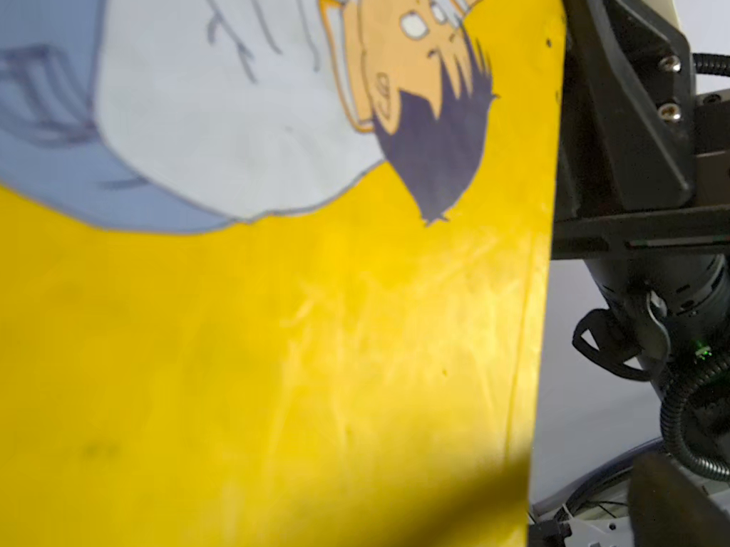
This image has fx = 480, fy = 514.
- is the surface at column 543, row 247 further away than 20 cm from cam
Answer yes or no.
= No.
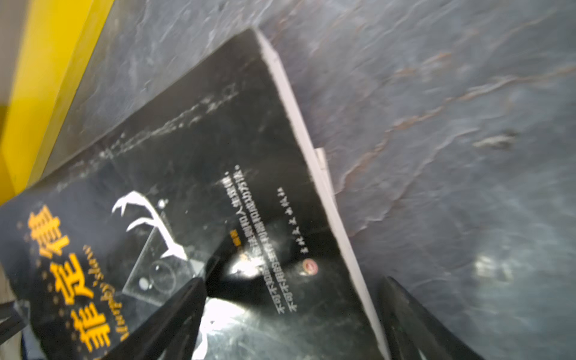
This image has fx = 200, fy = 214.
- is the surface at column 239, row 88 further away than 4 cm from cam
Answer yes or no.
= Yes.
